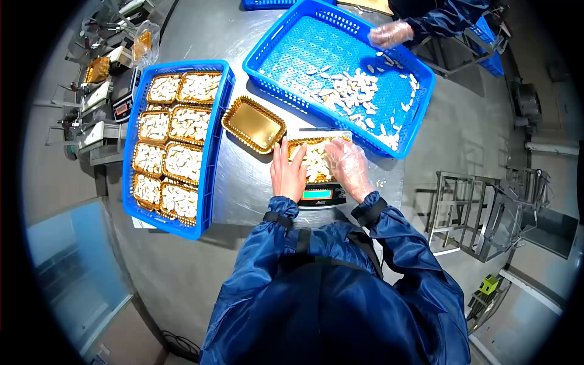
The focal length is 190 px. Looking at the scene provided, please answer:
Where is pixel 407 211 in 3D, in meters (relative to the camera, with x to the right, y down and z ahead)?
(0.891, 0.252, 1.451)

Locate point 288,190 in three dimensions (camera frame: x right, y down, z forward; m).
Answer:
(-0.041, 0.019, 0.435)

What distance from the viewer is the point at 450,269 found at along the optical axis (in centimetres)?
157.7

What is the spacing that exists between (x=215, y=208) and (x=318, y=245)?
1.355 ft

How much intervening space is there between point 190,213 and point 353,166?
54.6cm

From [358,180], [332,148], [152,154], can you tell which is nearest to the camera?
[358,180]

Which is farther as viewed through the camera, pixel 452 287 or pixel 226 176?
pixel 226 176

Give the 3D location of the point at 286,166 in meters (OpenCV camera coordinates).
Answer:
(-0.046, -0.038, 0.452)

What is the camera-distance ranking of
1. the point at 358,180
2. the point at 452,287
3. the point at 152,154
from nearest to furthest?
the point at 452,287 → the point at 358,180 → the point at 152,154

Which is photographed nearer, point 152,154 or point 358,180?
point 358,180

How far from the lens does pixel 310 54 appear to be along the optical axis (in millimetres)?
554

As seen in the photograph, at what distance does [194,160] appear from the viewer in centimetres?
54.1

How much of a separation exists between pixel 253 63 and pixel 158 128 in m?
0.415

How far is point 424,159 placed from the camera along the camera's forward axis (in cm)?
143.0

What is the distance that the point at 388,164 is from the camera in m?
0.638

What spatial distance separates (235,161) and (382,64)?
0.646 metres

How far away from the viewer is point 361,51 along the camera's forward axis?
1.842 feet

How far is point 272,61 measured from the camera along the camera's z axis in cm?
54.5

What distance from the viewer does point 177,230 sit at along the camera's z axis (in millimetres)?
547

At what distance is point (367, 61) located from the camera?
0.568 metres

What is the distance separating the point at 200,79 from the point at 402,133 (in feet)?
2.432

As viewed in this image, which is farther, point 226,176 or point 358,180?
point 226,176

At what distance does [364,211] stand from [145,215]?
0.781 m
